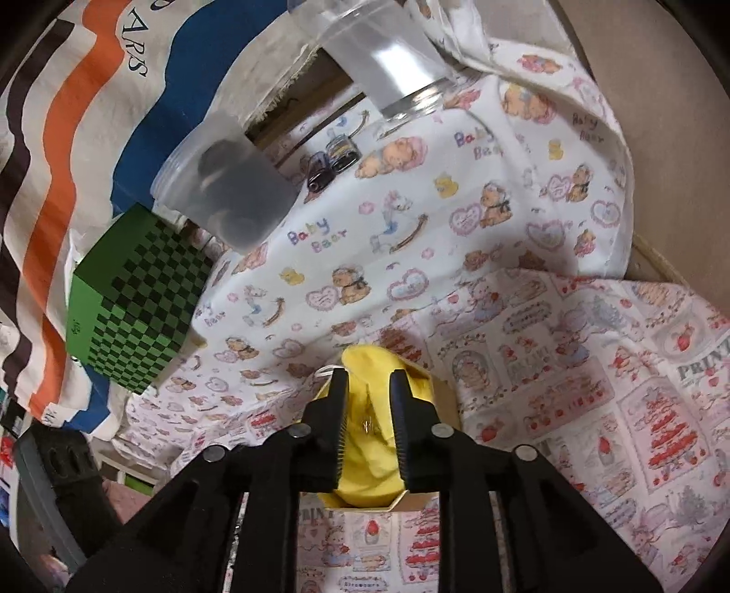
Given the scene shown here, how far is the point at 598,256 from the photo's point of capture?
0.214 metres

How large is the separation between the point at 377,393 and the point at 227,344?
0.157m

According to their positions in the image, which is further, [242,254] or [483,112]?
[242,254]

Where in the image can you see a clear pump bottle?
(388, 59)

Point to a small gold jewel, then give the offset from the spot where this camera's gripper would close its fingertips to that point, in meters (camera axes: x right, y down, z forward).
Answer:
(367, 424), offset (0.002, 0.059, 0.080)

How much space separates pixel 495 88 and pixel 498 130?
32mm

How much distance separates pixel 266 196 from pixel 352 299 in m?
0.111

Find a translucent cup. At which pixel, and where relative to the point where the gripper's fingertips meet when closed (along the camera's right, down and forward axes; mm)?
[228, 192], offset (-103, -122, 53)

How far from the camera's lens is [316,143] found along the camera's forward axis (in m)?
0.242

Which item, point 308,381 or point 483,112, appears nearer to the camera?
point 483,112

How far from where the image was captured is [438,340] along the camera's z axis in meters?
0.229

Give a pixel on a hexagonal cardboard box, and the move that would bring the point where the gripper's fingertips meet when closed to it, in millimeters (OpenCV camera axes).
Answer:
(411, 500), offset (28, 81, 9)

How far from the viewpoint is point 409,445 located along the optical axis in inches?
2.92

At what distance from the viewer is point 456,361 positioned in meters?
0.209

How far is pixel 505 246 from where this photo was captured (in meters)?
0.211

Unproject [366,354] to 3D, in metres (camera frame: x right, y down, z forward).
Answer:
(0.002, 0.036, 0.202)

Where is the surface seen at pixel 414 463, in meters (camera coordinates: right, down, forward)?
(0.014, 0.044, 0.069)

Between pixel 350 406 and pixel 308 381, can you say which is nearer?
pixel 350 406

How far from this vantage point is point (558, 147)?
0.150 metres

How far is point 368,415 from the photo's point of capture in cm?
21.4

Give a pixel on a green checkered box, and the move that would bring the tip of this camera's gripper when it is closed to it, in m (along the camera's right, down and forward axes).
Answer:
(132, 297), offset (-0.212, -0.044, 0.062)

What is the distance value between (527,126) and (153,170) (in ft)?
1.111
